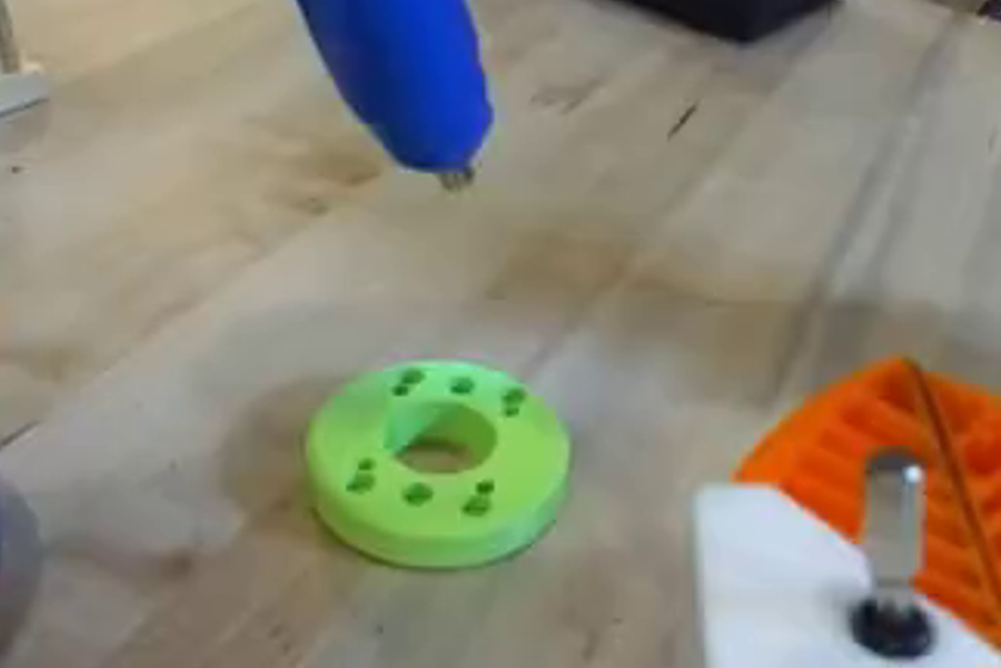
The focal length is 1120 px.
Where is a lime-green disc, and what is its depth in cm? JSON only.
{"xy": [440, 446], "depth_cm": 40.9}
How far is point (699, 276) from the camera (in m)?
0.533
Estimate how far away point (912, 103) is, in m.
0.739
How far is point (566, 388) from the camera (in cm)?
45.1
